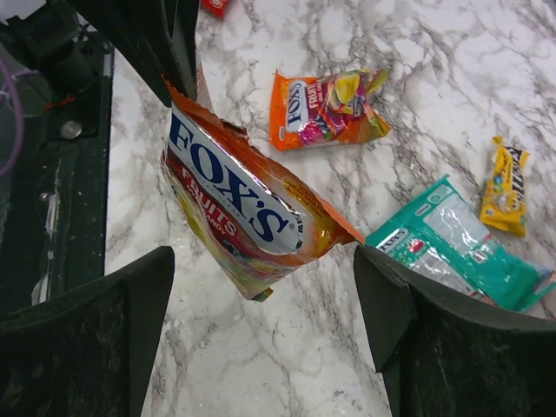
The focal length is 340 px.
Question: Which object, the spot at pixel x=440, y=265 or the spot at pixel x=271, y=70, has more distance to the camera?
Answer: The spot at pixel x=271, y=70.

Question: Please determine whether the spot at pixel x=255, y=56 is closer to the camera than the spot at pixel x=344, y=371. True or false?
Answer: False.

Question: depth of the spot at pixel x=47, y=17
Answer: 38.8 centimeters.

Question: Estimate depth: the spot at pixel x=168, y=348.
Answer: 37.1 centimeters.

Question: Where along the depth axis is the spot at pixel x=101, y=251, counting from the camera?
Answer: 41.6 centimeters.

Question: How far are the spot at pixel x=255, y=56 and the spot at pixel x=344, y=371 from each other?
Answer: 45.1 centimeters.

